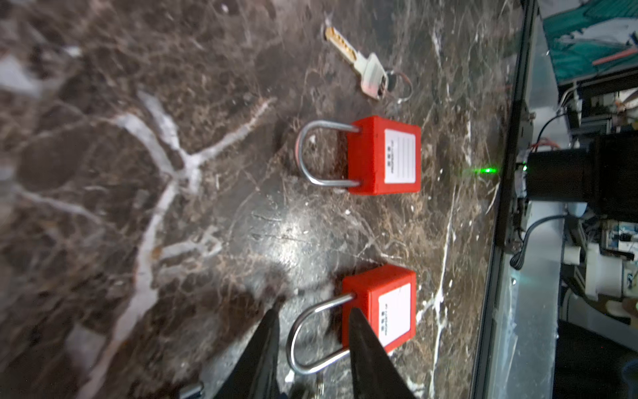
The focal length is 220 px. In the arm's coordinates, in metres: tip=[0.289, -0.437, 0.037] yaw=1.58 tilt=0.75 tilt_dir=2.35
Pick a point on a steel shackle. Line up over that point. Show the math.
Steel shackle: at (291, 345)
Where the gripper would land: (288, 305)
Error right in the image ≈ -0.001 m
Error up in the image ≈ -0.015 m
Image right, in the arm's axes = (cos(yaw), sin(yaw)) = (cos(1.58), sin(1.58)) = (-0.009, 1.000)
Image up, in the arm's axes = (-sin(yaw), cos(yaw)) = (-1.000, -0.009)
Move = error right × image right + error up × image up = -0.001 × (-0.009, 1.000) + (-0.015) × (-1.000, -0.009) = (0.015, -0.001) m
Target = tip + move = (0.289, -0.437) + (0.015, -0.001) = (0.304, -0.438) m
Distance to move = √(0.015² + (-0.001)²) = 0.015 m
Lined up already (within 0.02 m)? 0.015 < 0.02, so yes
